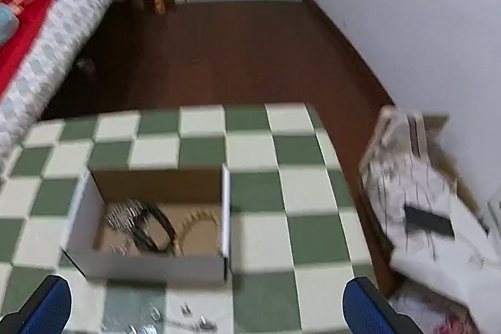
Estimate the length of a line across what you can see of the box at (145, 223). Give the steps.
Physical size: about 13.4 cm
Endpoints: (145, 169), (145, 281)
Size in the image = 281 - 169 = 112 px
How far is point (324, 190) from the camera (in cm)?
43.7
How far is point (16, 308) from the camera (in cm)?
34.2
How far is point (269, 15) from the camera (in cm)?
188.1
